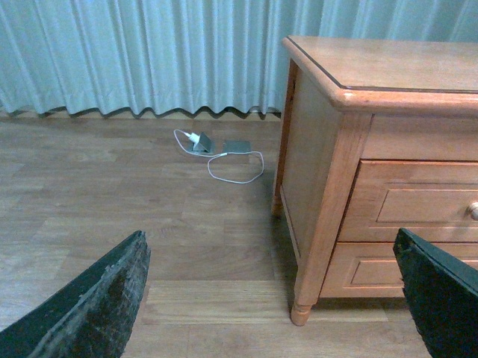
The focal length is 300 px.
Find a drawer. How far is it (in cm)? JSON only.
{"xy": [426, 198], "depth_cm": 42.7}
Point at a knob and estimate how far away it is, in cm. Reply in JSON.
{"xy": [472, 209], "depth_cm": 43.8}
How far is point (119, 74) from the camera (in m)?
1.49
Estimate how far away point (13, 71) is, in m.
1.44
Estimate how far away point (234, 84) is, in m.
1.56
